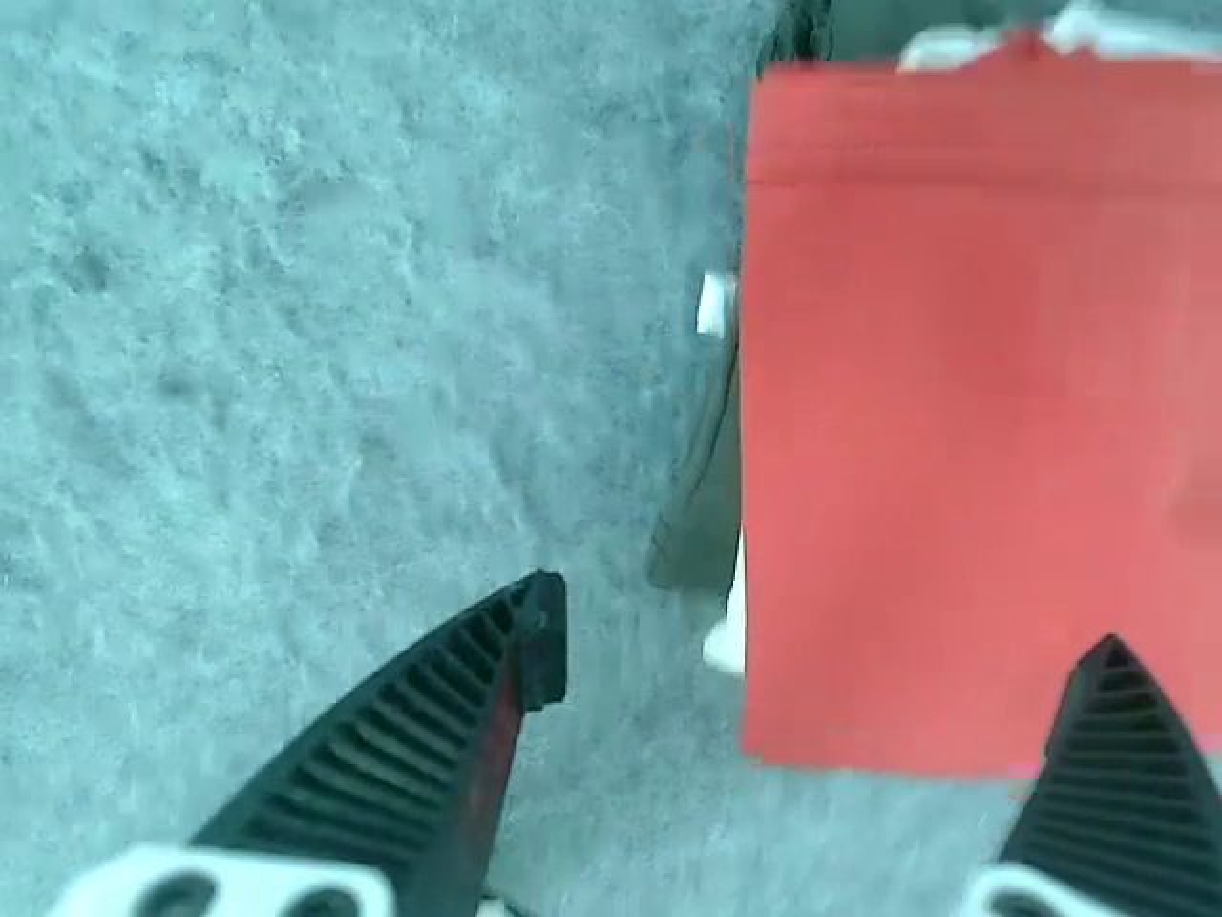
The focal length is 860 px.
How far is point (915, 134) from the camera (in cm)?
16.0
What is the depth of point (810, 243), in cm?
17.0
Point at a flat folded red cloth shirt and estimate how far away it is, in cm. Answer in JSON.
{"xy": [936, 383], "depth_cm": 17.5}
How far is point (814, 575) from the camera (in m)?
0.189
